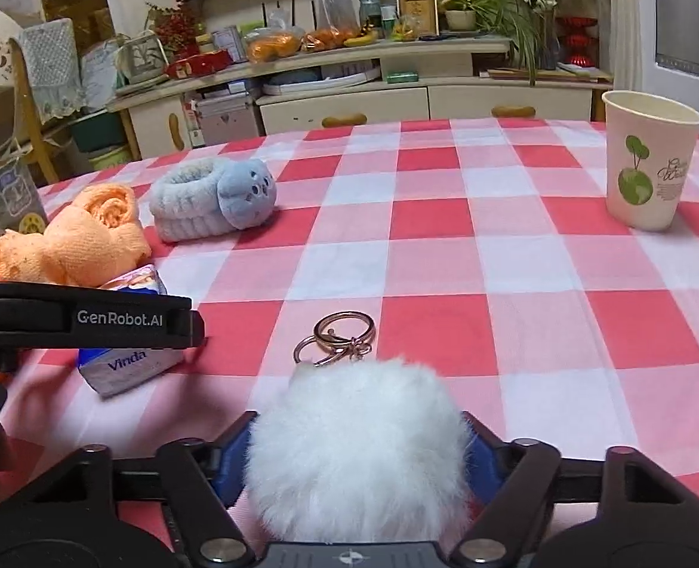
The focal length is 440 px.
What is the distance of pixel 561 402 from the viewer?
164mm

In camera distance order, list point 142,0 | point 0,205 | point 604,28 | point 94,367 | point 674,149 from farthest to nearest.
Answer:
point 142,0 → point 604,28 → point 0,205 → point 674,149 → point 94,367

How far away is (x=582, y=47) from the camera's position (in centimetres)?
124.7

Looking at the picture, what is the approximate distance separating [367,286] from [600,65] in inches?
61.66

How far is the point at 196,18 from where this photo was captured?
1.41 meters

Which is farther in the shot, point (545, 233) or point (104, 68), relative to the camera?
point (104, 68)

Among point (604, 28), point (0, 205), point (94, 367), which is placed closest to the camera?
point (94, 367)

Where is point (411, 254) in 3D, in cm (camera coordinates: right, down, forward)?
(3.7, -1.8, 26.6)

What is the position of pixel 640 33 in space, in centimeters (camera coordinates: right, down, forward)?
(86.4, -77.0, 95.2)

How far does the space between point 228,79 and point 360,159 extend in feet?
3.65

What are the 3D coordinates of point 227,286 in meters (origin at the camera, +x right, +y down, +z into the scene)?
(-0.074, 0.001, 0.262)

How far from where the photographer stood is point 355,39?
121.7 centimetres

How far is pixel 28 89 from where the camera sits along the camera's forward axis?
1.19 m

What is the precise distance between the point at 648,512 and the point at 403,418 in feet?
0.21

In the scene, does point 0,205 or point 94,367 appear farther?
point 0,205

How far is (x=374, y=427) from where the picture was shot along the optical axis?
0.10m

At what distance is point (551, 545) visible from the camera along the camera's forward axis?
0.05m

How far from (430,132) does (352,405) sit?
0.40m

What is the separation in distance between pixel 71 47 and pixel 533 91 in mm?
1780

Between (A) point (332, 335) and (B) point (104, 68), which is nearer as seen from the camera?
(A) point (332, 335)

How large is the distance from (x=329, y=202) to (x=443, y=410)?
0.25 meters

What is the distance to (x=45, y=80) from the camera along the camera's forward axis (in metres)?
1.26

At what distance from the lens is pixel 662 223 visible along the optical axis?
0.805 ft
